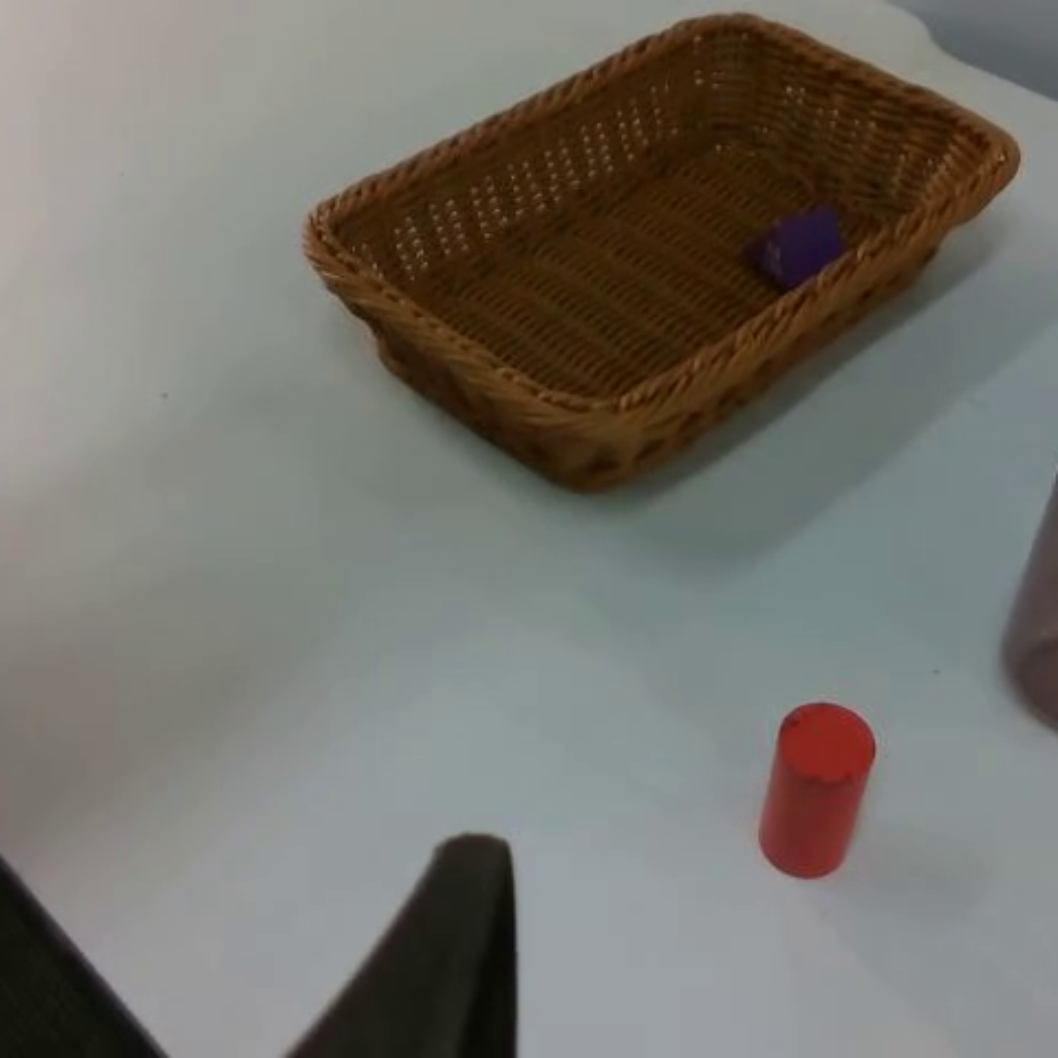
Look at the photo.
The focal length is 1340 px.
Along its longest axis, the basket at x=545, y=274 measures 291 millimeters.
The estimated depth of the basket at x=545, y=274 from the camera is 644 millimeters.
